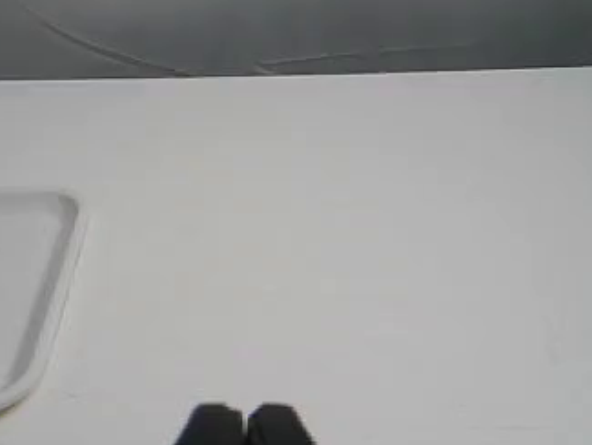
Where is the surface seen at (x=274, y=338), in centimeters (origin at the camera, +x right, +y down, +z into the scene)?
(-1.0, 5.5, 42.4)

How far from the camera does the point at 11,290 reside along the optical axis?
0.452m

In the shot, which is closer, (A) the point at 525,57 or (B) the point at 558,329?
(B) the point at 558,329

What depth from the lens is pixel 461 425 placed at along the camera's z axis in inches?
14.84

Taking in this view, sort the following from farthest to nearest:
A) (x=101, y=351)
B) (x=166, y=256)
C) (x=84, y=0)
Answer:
1. (x=84, y=0)
2. (x=166, y=256)
3. (x=101, y=351)

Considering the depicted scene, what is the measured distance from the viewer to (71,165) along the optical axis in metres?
0.572

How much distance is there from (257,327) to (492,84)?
33.7cm

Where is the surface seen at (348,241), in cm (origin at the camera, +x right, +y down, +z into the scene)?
(2.9, 1.1, 49.6)

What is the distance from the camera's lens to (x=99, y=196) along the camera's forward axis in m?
0.538

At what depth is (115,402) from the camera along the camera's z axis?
384 mm

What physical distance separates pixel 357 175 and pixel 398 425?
21.8cm

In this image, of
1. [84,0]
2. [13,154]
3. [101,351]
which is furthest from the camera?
[84,0]

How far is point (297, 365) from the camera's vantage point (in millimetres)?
407

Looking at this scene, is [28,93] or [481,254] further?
[28,93]

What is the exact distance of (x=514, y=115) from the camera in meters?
0.638

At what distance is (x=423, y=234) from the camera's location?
1.655 feet

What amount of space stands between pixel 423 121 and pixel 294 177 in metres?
0.122

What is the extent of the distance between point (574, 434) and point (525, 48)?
46.9 centimetres

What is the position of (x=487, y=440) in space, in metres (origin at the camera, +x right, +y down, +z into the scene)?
(0.078, 0.089, 0.370)

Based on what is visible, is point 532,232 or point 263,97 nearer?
point 532,232

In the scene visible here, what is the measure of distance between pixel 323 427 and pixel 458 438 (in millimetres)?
55

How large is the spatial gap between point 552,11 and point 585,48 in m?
0.042

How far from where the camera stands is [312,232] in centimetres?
50.5
